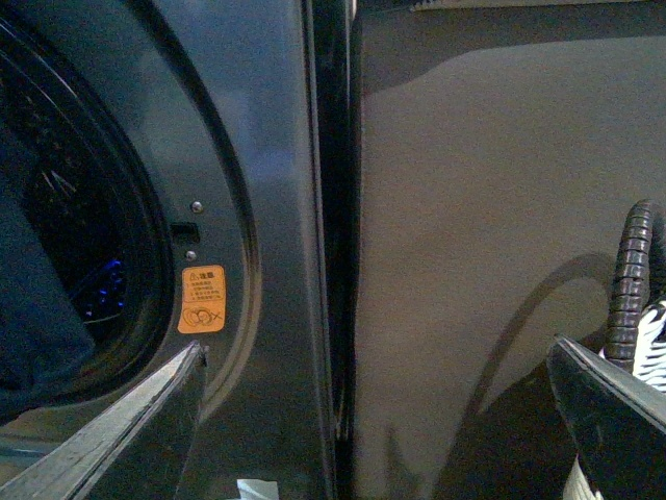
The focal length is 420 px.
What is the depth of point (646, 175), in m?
0.247
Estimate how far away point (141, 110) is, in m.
0.238
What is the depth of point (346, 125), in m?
0.278
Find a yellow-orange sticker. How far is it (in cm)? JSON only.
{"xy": [204, 286], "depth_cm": 29.9}
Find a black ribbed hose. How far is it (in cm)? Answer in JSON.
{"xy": [639, 283], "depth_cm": 16.7}
